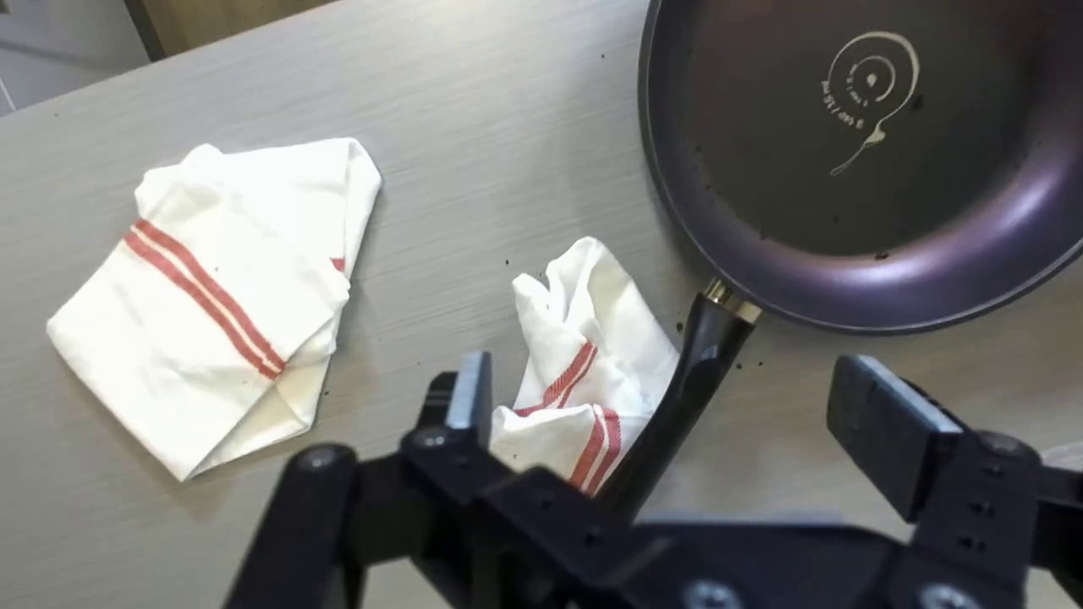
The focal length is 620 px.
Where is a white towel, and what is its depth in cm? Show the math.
Location: (193, 331)
Opposite edges: (138, 437), (333, 140)
Apparent size = √((333 - 138)² + (437 - 140)²) = 355 px
True size ≈ 26.3 cm
Depth = focal length · true size / apparent size = 620 · 26.3 / 355 = 45.9 cm
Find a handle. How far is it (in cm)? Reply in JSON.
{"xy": [720, 326], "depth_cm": 39.2}
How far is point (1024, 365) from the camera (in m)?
0.45
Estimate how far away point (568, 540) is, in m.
0.08
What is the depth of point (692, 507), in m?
0.49
